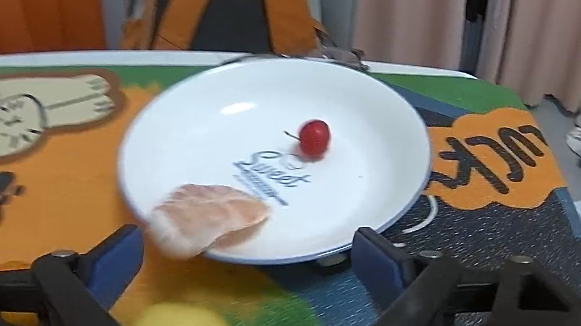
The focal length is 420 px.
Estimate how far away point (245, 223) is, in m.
0.225
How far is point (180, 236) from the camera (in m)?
0.185
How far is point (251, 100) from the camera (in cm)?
34.6
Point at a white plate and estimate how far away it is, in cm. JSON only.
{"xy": [216, 128], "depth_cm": 33.2}
